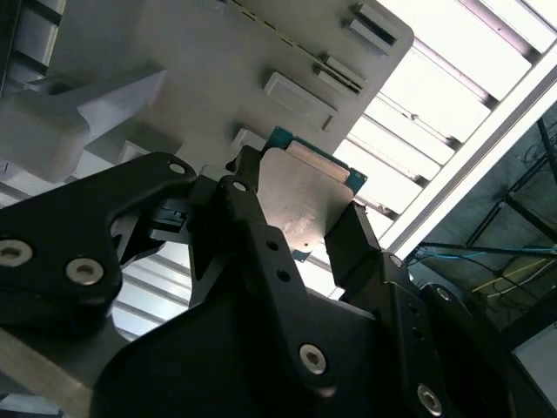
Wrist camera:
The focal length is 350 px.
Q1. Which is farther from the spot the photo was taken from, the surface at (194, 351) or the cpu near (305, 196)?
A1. The more distant is the cpu near (305, 196).

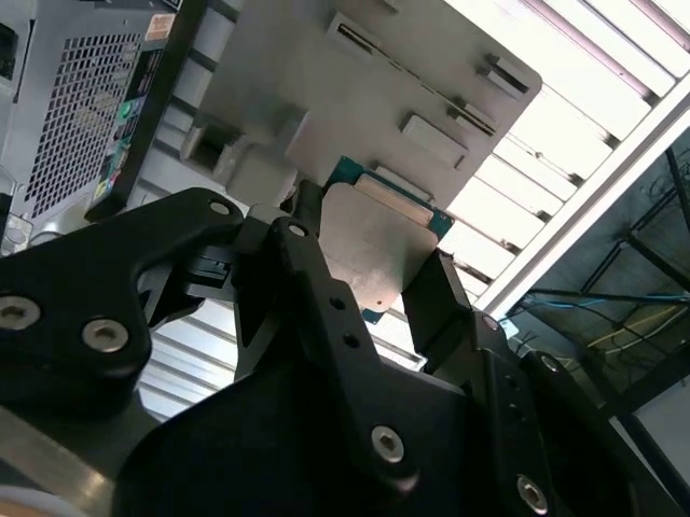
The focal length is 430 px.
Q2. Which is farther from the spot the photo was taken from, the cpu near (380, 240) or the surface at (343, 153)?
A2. The more distant is the surface at (343, 153).

